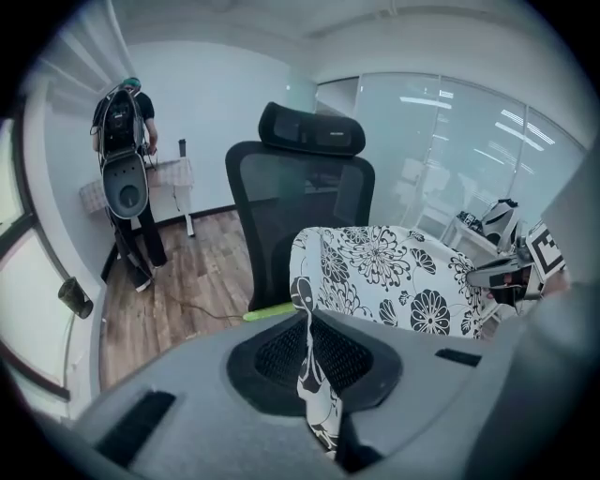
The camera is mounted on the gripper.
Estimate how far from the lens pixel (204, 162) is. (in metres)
1.49

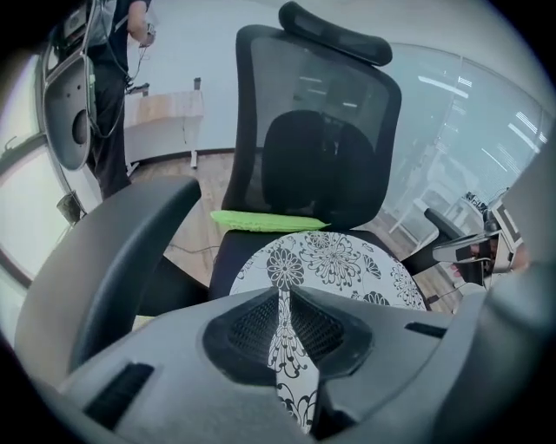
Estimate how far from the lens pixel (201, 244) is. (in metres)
0.74

